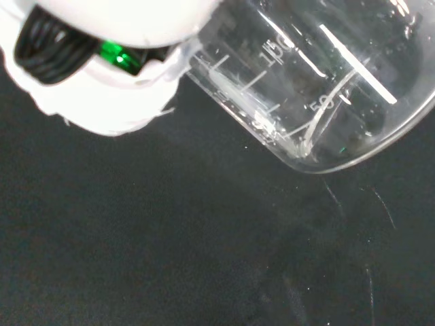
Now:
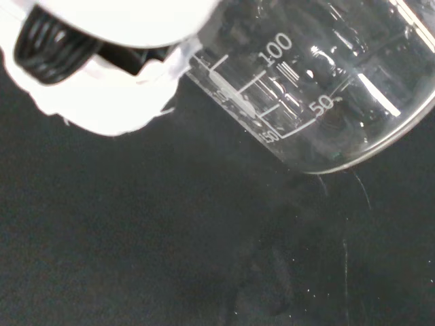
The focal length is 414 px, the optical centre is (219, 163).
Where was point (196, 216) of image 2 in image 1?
[195, 240]
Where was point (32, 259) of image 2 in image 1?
[14, 290]
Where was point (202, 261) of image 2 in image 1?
[203, 292]
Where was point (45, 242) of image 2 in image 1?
[29, 272]
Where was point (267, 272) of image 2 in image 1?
[278, 303]
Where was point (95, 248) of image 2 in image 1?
[83, 278]
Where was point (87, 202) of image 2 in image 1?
[74, 228]
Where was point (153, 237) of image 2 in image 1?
[147, 265]
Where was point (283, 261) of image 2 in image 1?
[297, 290]
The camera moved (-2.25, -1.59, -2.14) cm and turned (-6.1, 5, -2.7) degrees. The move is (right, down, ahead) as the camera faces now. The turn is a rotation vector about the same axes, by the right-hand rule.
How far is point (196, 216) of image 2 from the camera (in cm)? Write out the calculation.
In image 1: (195, 240)
Lens distortion: small
With the camera's turn undone = (195, 240) rotated by (6.1, -5, 2.7) degrees = (156, 194)
Parallax in x = 156 - 196 = -40 px
Pixels from centre = 156 - 219 = -63 px
Depth = (focal length * move right - pixels from centre * move ahead) / parallax = (414 * (-2.25) - (-63) * (-2.14)) / (-40) = (-931.5 - 134.82) / (-40) = -1066.32 / (-40) = 26.7 cm
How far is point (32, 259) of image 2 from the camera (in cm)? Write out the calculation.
In image 1: (14, 290)
Lens distortion: small
With the camera's turn undone = (14, 290) rotated by (6.1, -5, 2.7) degrees = (-32, 237)
Parallax in x = -32 - 32 = -64 px
Pixels from centre = -32 - 219 = -251 px
Depth = (focal length * move right - pixels from centre * move ahead) / parallax = (414 * (-2.25) - (-251) * (-2.14)) / (-64) = (-931.5 - 537.14) / (-64) = -1468.64 / (-64) = 22.9 cm
